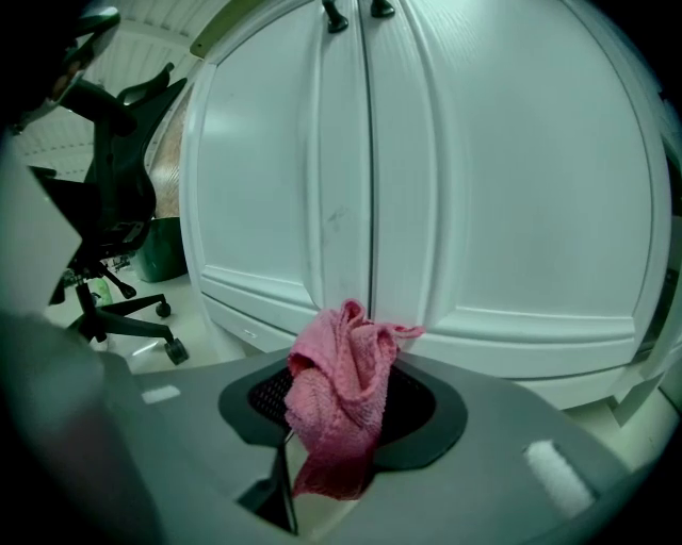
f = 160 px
As seen in the photo, which lies farther from the camera: pixel x=244, y=372 or pixel x=208, y=277? -> Pixel x=208, y=277.
Identify the one closer to the camera: pixel x=347, y=135 or pixel x=280, y=310. -> Pixel x=347, y=135.
Between pixel x=385, y=196 and pixel x=254, y=291, which is nearer the lens? -> Pixel x=385, y=196.
Depth of pixel x=322, y=225 from the viewer? No need to be exact. -> Around 10 cm.
